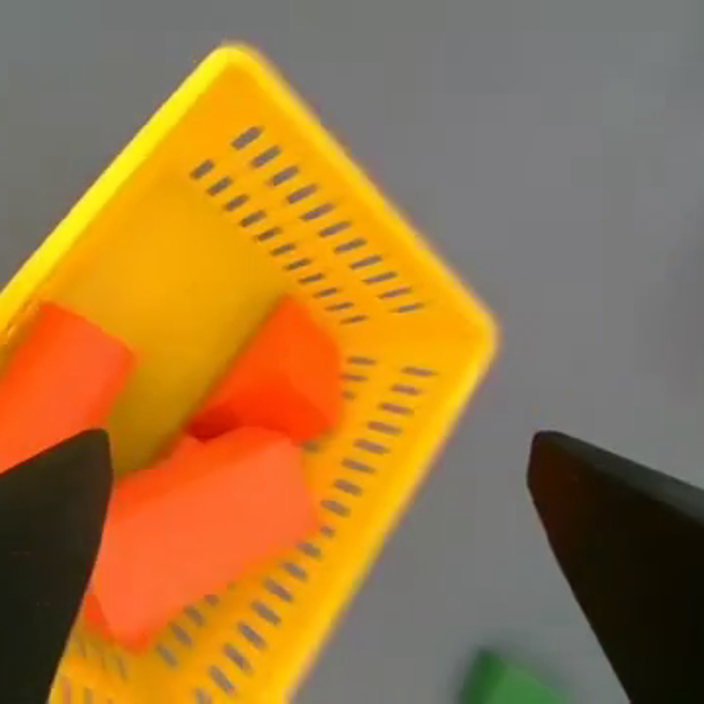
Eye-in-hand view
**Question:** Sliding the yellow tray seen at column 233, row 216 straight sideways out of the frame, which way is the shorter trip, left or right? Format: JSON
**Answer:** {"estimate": "left"}

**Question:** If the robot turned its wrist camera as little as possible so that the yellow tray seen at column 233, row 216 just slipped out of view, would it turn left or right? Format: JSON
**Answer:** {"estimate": "right"}

